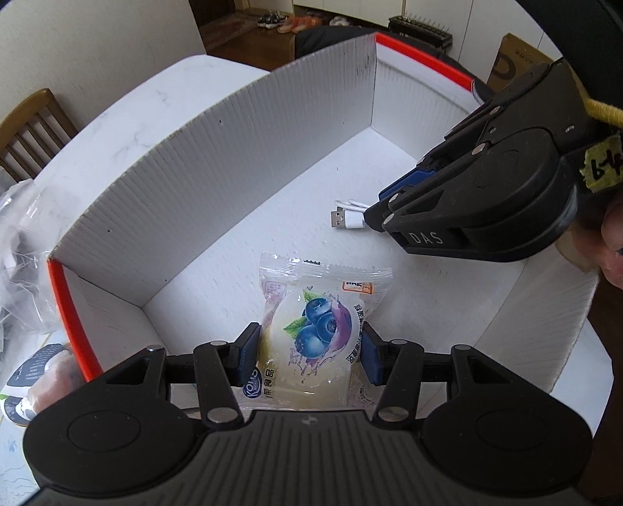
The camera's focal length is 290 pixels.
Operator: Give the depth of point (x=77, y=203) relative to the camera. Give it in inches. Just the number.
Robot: 10.7
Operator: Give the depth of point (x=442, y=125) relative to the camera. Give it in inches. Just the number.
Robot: 7.6
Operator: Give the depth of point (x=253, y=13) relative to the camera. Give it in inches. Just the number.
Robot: 77.4
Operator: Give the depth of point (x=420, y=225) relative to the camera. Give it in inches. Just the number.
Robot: 3.7
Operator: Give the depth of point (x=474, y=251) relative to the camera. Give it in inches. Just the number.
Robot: 3.1
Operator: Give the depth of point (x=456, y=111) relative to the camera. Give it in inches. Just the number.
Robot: 6.8
